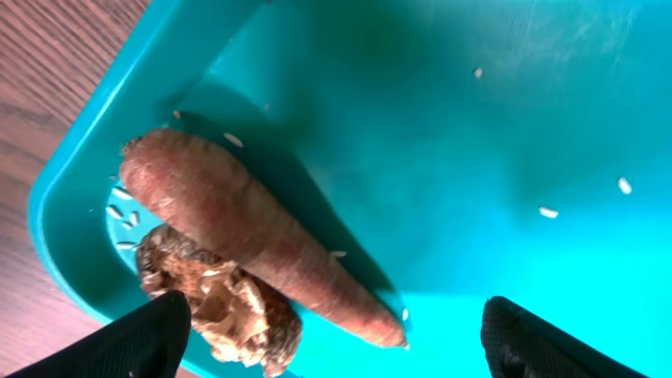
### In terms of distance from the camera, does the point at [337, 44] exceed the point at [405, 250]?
No.

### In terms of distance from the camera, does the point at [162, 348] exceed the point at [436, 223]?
No.

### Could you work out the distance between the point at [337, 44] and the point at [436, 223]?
The distance of the point at [337, 44] from the point at [436, 223] is about 6.9 centimetres.

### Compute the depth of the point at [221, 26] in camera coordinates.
The depth of the point at [221, 26] is 8.8 centimetres.

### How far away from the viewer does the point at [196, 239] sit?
In camera coordinates, the point at [196, 239] has a depth of 9.6 centimetres.

